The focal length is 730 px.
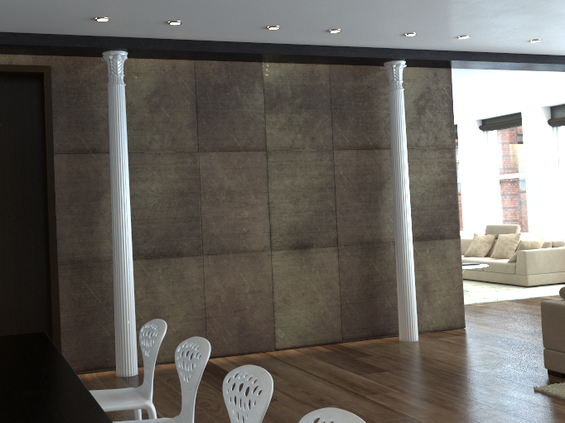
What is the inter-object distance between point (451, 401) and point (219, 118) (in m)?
3.41

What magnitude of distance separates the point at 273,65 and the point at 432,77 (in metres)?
1.92

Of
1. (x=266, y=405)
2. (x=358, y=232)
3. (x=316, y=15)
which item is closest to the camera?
(x=266, y=405)

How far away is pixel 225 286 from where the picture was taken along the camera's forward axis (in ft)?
23.6

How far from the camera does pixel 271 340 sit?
7376mm

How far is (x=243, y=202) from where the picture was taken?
23.8ft

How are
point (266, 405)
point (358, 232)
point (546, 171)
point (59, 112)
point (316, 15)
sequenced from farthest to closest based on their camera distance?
1. point (546, 171)
2. point (358, 232)
3. point (59, 112)
4. point (316, 15)
5. point (266, 405)

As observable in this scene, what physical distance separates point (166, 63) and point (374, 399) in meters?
3.63

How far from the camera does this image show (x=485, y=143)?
1501cm

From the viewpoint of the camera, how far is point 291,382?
610 cm

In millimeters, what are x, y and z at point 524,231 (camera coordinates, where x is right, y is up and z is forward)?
(4540, -365, 14144)

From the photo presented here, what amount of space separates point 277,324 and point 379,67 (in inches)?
116

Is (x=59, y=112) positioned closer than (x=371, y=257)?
Yes

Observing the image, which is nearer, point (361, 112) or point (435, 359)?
point (435, 359)

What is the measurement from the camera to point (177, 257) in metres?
6.99

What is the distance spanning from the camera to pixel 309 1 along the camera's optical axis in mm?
5566

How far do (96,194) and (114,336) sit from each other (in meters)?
1.32

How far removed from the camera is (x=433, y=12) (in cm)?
614

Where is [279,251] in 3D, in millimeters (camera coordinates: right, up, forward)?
(-32, -398, 7423)

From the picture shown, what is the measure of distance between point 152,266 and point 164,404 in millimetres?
1687

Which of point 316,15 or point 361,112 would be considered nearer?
point 316,15

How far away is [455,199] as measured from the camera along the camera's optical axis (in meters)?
8.30

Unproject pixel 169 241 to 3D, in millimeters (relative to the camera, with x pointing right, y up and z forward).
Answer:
(-1077, -284, 6958)
